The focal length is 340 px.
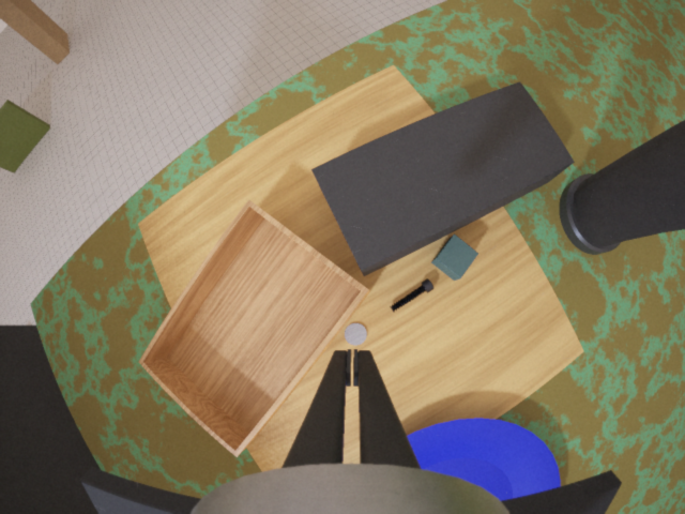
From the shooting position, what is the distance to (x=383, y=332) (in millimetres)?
325

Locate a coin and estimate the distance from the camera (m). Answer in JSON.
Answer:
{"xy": [355, 334], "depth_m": 0.326}

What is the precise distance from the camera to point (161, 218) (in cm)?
36.8

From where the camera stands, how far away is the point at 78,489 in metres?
0.331

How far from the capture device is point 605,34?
1.142 ft

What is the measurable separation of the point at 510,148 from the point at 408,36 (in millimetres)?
217

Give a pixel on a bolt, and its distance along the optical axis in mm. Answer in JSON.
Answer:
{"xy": [413, 295], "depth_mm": 318}

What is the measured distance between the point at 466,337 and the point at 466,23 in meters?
0.402

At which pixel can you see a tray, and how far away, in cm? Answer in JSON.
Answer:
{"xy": [249, 327], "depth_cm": 33.6}

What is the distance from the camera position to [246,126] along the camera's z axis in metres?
0.373

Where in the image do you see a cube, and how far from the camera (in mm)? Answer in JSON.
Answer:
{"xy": [455, 257], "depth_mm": 299}

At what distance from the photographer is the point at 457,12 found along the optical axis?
372mm

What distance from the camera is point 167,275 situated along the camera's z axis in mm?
357

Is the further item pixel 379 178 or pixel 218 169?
pixel 218 169

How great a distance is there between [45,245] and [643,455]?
2.120 m

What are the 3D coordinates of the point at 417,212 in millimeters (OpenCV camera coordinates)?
(62, -36, 275)

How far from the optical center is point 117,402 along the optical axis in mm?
343

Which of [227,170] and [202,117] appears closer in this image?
[227,170]

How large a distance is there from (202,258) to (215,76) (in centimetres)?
124.5

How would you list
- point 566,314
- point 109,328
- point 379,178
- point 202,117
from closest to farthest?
1. point 379,178
2. point 566,314
3. point 109,328
4. point 202,117

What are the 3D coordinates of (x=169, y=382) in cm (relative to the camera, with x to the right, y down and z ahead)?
(-17.4, 12.7, 29.9)

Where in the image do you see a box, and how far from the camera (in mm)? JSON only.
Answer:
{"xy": [440, 175], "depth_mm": 278}
